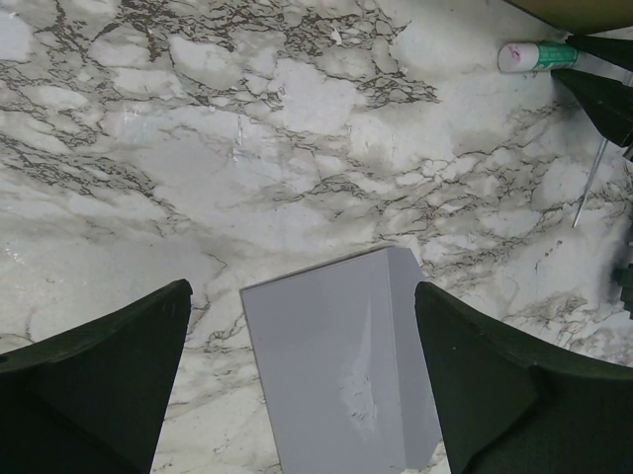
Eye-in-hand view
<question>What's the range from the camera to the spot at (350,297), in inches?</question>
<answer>approximately 11.3 in</answer>
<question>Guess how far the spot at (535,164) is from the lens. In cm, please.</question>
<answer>approximately 34.5 cm</answer>
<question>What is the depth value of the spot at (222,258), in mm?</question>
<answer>approximately 243 mm</answer>
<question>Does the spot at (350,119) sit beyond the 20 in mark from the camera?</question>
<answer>no</answer>
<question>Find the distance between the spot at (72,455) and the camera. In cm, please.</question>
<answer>approximately 7.8 cm</answer>
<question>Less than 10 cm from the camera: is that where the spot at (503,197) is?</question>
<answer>no</answer>
